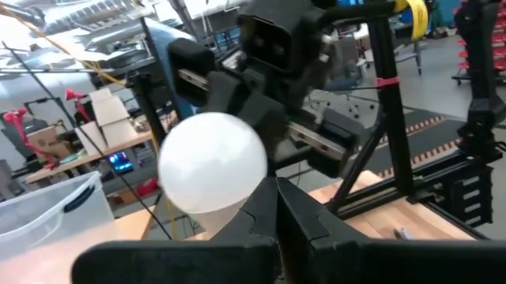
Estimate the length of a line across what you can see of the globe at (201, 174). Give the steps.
Actual size ~ 5.3 cm
Edge pixels: (176, 206), (244, 122)
Size in pixels = sqrt((244 - 176)**2 + (206 - 122)**2) = 108 px
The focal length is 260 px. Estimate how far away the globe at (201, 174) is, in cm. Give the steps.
Distance = focal length * actual size / size in pixels = 260 * 5.3 / 108 = 12.8 cm
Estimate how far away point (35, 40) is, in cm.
391.4
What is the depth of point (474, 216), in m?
0.71
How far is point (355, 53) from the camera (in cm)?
376.9
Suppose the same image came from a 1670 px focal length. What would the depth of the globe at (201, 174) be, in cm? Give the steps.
Distance = focal length * actual size / size in pixels = 1670 * 5.3 / 108 = 82.0 cm
